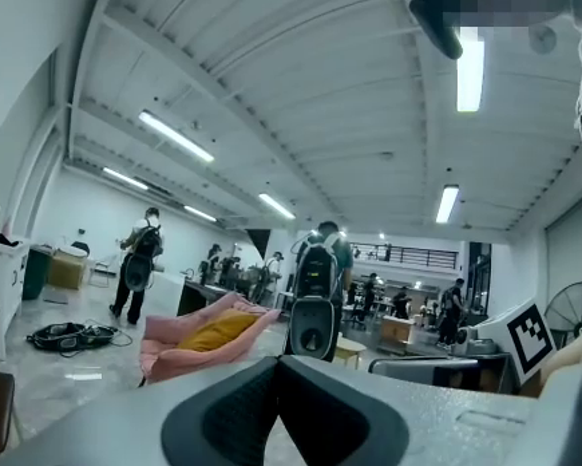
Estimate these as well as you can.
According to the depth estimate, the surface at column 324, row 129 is 246 centimeters from the camera.
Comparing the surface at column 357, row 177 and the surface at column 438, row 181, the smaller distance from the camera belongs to the surface at column 438, row 181.
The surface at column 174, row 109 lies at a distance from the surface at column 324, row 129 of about 203 centimeters.
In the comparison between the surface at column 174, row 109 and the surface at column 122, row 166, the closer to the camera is the surface at column 174, row 109.
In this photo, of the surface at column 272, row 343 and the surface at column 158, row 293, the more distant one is the surface at column 158, row 293.
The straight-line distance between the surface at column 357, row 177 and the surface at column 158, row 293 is 435 centimeters.
